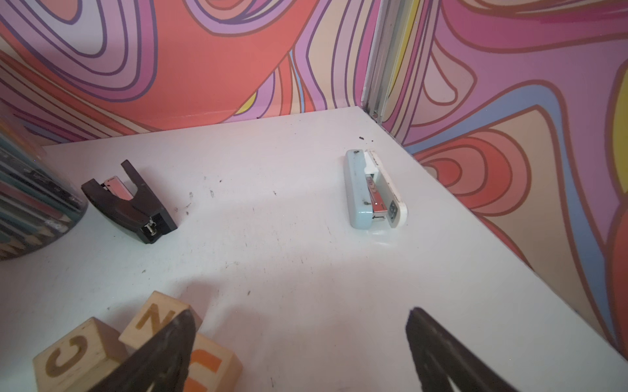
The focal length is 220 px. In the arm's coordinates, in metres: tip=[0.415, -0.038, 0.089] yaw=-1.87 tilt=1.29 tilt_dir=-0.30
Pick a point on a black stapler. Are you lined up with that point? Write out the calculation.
Black stapler: pixel (131, 203)
Where the gripper would land if lowered straight down: (302, 366)
Gap right in the picture ≈ -0.165 m
Gap up in the picture ≈ 0.112 m
Picture right, in the arm's axes = (cos(yaw), sin(yaw)) = (cos(-1.87), sin(-1.87)) = (-0.295, -0.956)
Picture up, in the arm's axes = (-sin(yaw), cos(yaw)) = (0.956, -0.295)
Move = gap right × picture right + gap up × picture up = -0.165 × (-0.295, -0.956) + 0.112 × (0.956, -0.295) = (0.156, 0.125) m
Goal = tip + move = (0.415, -0.038) + (0.156, 0.125) = (0.571, 0.087) m
Distance to move = √(0.156² + 0.125²) = 0.200 m
Lined up (within 0.02 m)? 0.200 ≥ 0.02, so no
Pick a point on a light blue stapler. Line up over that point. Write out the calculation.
Light blue stapler: pixel (373, 190)
Where the gripper would land if lowered straight down: (302, 366)
Gap right in the picture ≈ 0.071 m
Gap up in the picture ≈ 0.137 m
Picture right, in the arm's axes = (cos(yaw), sin(yaw)) = (cos(-1.87), sin(-1.87)) = (-0.295, -0.956)
Picture up, in the arm's axes = (-sin(yaw), cos(yaw)) = (0.956, -0.295)
Move = gap right × picture right + gap up × picture up = 0.071 × (-0.295, -0.956) + 0.137 × (0.956, -0.295) = (0.110, -0.108) m
Goal = tip + move = (0.415, -0.038) + (0.110, -0.108) = (0.525, -0.146) m
Distance to move = √(0.110² + (-0.108)²) = 0.154 m
Lined up already (within 0.02 m)? 0.154 ≥ 0.02, so no
